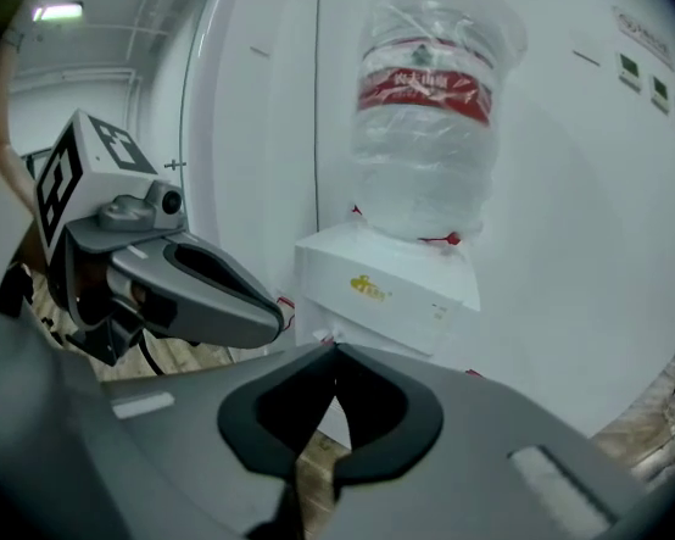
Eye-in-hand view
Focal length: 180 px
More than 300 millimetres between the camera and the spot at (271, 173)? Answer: yes
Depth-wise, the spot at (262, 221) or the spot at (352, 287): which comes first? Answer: the spot at (352, 287)
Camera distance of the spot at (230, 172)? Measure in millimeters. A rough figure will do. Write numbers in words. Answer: five hundred thirty-one millimetres
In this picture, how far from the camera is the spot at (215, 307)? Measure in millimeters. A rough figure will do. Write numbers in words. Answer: eighty-two millimetres
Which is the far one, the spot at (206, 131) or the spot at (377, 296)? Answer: the spot at (206, 131)
